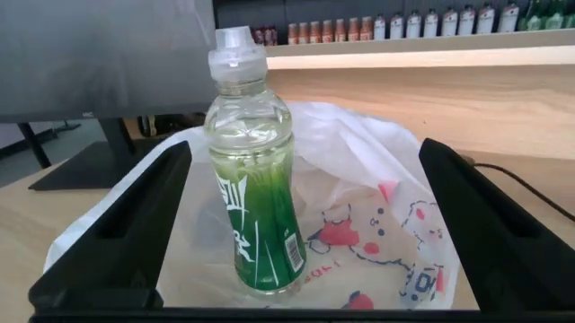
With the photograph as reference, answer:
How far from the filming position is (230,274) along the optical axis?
30.8 centimetres

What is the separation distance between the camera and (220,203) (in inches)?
13.22

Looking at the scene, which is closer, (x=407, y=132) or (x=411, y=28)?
(x=407, y=132)

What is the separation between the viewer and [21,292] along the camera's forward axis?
335 mm

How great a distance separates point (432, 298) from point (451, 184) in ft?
0.51

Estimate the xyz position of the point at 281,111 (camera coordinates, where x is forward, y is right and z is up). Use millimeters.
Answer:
(217, -3, 36)

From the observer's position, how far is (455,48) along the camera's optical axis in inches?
13.87

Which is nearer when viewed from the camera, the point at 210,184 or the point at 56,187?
the point at 210,184

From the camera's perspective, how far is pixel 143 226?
0.263 ft

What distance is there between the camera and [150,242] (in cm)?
8.4

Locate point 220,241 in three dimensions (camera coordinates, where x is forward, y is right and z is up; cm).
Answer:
(33.0, -7.3, -9.0)

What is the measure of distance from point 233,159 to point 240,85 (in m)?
0.05

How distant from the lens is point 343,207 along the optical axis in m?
0.35

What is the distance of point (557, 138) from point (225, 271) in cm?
48.8

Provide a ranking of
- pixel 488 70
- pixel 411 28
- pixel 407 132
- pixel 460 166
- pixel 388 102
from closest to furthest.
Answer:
pixel 460 166
pixel 407 132
pixel 488 70
pixel 388 102
pixel 411 28

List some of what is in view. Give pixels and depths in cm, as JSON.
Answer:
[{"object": "bottle", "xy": [253, 179], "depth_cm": 21.9}]

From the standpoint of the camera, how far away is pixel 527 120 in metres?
0.43

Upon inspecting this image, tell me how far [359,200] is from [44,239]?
1.416ft
